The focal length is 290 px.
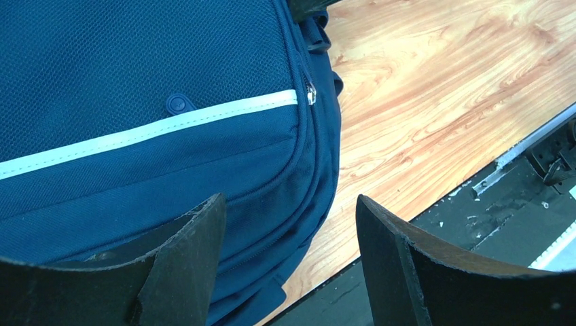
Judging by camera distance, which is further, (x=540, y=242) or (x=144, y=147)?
(x=540, y=242)

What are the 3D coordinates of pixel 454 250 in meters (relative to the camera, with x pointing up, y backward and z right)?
(-0.024, -0.082, 0.045)

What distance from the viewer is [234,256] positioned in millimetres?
188

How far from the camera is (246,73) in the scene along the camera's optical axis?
0.580ft

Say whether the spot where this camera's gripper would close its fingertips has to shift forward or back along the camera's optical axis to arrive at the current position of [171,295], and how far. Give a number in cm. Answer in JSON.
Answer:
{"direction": "back", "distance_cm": 6.9}

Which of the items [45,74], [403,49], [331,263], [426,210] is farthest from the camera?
[403,49]

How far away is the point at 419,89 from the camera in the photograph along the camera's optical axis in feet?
1.230

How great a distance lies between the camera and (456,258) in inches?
2.90

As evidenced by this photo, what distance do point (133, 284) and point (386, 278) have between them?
3.05 inches

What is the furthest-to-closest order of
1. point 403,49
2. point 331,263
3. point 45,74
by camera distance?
point 403,49, point 331,263, point 45,74

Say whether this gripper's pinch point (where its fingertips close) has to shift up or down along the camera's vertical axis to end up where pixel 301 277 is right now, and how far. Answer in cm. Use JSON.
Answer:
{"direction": "down", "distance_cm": 9.1}

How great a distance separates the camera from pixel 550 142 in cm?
38.6

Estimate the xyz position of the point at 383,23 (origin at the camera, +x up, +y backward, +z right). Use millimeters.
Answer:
(191, -391, 121)

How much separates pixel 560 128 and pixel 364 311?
1.211ft

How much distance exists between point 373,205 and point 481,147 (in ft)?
1.065

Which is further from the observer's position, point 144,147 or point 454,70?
point 454,70

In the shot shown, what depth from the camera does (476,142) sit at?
373mm

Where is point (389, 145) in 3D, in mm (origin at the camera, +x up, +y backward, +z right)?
(24, -344, 113)

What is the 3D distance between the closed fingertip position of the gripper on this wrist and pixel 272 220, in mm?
45

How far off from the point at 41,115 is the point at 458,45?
1.541ft

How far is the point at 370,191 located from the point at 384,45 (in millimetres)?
196

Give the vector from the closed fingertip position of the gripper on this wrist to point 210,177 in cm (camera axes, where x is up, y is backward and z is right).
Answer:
(1.0, -2.3, -4.7)

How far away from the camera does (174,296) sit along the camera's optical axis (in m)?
0.084

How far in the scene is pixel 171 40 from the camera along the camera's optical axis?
170 millimetres

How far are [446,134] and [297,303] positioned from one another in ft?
0.879

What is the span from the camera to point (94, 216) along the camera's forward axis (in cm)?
16.3

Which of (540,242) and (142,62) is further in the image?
(540,242)
